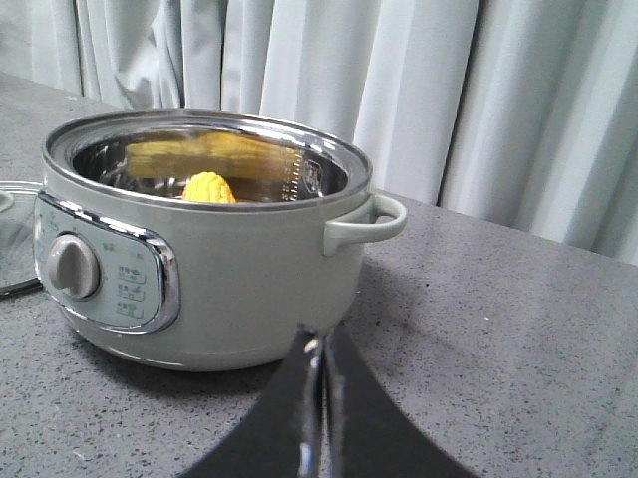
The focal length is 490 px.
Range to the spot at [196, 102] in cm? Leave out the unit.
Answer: 88.6
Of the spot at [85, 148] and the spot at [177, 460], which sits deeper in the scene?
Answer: spot at [85, 148]
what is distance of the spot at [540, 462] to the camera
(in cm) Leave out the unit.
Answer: 31.2
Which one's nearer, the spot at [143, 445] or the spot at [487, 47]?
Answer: spot at [143, 445]
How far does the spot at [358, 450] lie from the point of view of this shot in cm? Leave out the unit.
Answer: 6.7
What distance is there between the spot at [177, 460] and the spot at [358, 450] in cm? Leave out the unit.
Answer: 25.0
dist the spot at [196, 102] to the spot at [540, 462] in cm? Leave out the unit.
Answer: 77.9
